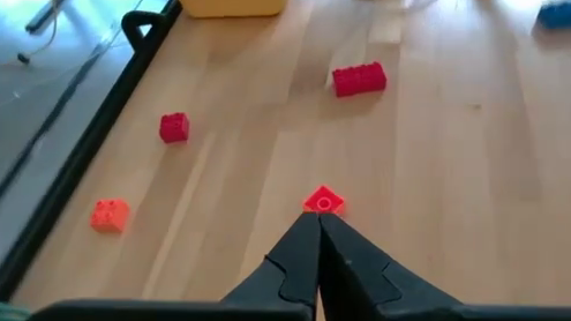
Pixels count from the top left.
Fingertips to the small red block at [324, 200]: how far? (in centimetres)
27.5 cm

